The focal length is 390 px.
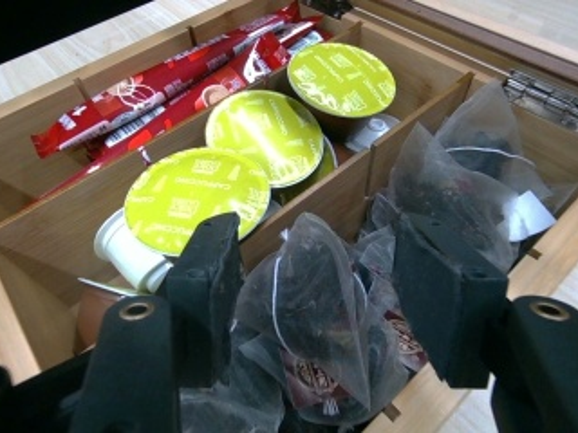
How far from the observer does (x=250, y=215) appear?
0.446 feet

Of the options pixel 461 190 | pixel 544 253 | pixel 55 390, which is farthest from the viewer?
pixel 461 190

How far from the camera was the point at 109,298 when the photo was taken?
0.138 meters

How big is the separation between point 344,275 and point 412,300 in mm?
32

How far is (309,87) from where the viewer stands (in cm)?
18.2

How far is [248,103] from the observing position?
0.592 ft

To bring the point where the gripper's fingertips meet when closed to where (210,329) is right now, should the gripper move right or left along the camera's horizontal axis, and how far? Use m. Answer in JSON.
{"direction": "left", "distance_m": 0.021}

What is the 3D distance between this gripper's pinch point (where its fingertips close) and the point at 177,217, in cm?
5.1

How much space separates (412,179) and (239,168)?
0.067m

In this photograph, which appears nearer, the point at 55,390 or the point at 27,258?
the point at 55,390

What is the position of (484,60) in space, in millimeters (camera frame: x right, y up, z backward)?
(90, 72, -181)

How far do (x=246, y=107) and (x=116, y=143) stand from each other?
6.3 centimetres

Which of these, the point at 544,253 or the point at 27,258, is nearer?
the point at 544,253

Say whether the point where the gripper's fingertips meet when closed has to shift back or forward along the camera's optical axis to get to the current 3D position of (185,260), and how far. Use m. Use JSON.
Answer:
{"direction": "back", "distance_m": 0.037}

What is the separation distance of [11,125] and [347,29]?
0.180m

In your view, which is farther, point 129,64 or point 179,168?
point 129,64

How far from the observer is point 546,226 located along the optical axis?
0.479ft

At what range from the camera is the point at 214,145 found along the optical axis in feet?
0.550

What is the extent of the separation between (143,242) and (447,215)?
10.9 centimetres

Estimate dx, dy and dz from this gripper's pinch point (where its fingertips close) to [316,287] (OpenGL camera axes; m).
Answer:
(0.001, -0.015, -0.007)

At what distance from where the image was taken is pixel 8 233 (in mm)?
149

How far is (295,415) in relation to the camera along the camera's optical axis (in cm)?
12.3

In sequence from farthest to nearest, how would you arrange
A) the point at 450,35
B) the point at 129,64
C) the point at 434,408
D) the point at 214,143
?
1. the point at 129,64
2. the point at 450,35
3. the point at 214,143
4. the point at 434,408

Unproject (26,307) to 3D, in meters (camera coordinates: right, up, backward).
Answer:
(-0.092, -0.032, -0.136)

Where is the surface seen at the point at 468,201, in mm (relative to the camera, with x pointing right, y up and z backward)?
(67, 6, -147)

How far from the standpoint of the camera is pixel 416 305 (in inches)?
3.30
